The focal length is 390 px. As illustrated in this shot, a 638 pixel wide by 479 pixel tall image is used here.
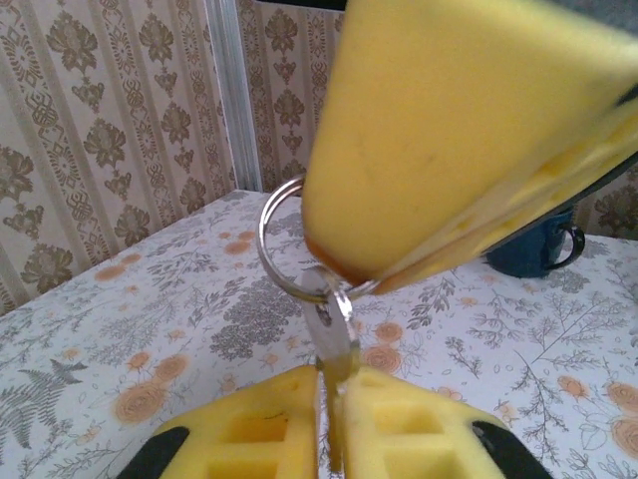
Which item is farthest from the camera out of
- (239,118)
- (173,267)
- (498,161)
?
(239,118)

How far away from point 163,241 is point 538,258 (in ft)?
1.776

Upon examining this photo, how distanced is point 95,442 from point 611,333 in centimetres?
47.7

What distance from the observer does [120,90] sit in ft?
1.923

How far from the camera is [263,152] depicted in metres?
0.834

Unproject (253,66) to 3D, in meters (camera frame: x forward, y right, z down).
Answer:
(0.752, -0.134, -0.338)

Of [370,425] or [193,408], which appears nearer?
[370,425]

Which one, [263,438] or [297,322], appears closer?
[263,438]

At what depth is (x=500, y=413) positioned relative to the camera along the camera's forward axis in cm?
30.8

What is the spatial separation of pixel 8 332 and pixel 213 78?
1.783 ft

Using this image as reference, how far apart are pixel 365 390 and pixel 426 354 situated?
12.58 inches

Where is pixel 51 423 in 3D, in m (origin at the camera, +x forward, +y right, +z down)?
(0.329, -0.232, 0.157)

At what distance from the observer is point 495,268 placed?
0.492 meters

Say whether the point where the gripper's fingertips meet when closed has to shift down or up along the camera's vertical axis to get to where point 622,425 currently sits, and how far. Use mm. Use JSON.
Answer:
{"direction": "down", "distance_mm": 106}

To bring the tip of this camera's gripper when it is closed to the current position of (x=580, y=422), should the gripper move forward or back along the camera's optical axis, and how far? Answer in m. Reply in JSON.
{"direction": "forward", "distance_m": 0.202}

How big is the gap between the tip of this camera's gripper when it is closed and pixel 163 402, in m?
0.306

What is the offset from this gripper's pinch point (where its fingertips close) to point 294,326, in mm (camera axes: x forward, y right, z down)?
(326, -32, 59)

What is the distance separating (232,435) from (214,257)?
0.521 m

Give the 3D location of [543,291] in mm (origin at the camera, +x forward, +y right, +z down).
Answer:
(444, 255, 60)

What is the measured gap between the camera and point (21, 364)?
395mm

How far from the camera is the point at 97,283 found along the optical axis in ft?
1.732

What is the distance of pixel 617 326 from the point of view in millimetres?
384

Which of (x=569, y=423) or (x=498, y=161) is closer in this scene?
(x=498, y=161)

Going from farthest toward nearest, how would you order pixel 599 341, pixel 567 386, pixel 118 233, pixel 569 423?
pixel 118 233 > pixel 599 341 > pixel 567 386 > pixel 569 423

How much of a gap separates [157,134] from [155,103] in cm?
5.0

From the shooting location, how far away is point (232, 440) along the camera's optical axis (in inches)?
2.57

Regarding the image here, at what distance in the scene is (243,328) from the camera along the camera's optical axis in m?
0.423
